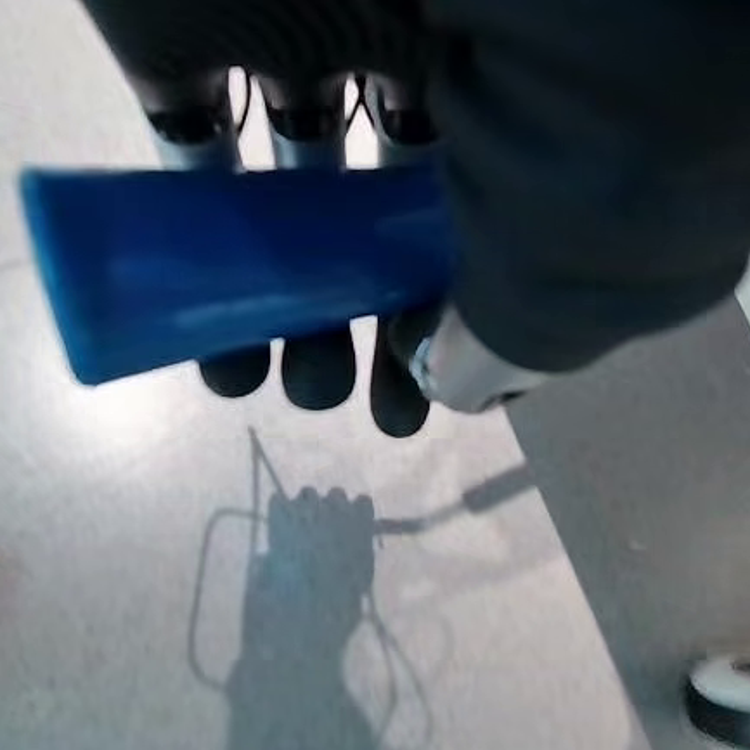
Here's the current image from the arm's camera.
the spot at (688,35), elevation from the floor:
0.388 metres
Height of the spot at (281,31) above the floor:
0.354 metres
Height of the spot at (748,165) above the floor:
0.382 metres
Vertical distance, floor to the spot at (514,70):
0.376 metres
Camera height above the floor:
0.418 metres
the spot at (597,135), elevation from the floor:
0.378 metres
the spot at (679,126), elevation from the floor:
0.383 metres
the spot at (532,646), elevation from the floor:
0.000 metres
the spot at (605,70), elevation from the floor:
0.383 metres
